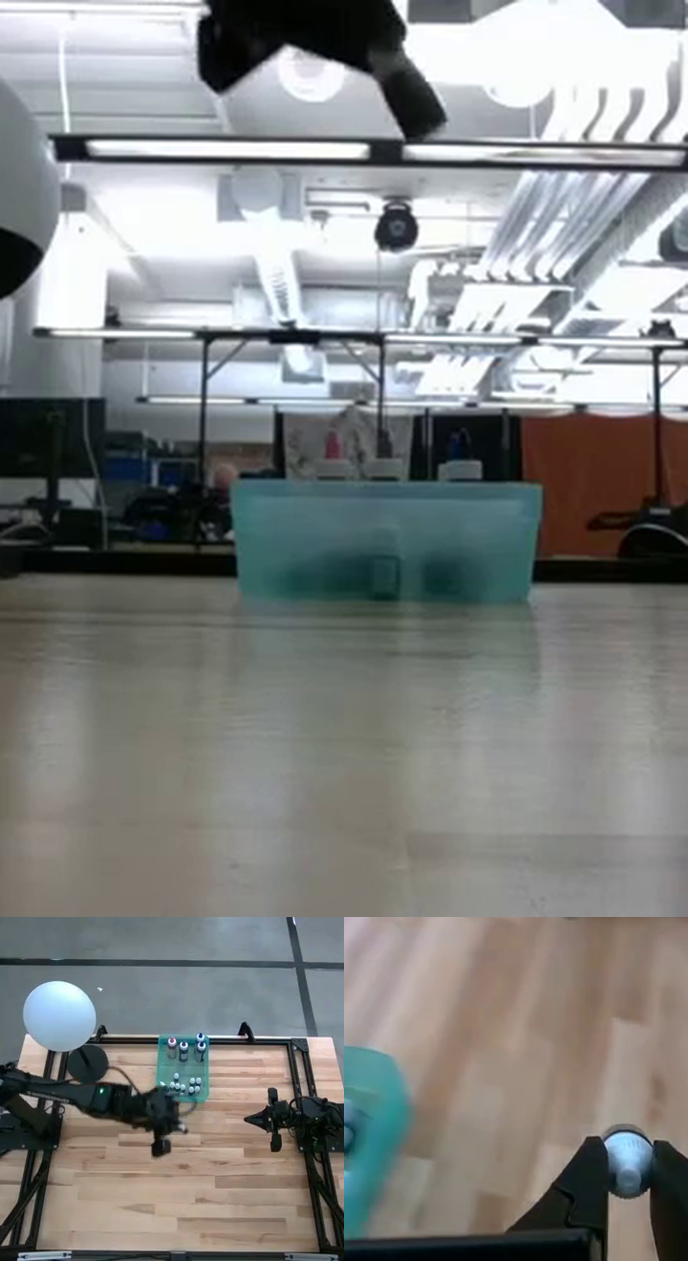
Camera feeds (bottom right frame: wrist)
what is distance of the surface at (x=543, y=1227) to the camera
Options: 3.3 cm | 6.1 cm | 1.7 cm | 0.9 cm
6.1 cm
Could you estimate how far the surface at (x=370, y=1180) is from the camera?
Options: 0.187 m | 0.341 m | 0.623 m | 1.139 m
0.341 m
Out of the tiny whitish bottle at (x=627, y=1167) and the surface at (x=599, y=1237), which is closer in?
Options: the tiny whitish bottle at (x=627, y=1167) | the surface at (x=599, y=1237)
the surface at (x=599, y=1237)
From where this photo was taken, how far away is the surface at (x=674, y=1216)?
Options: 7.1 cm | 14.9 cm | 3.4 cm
7.1 cm
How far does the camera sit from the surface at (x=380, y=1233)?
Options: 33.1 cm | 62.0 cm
33.1 cm
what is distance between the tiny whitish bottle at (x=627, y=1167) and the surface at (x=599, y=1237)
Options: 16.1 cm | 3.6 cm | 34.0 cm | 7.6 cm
3.6 cm
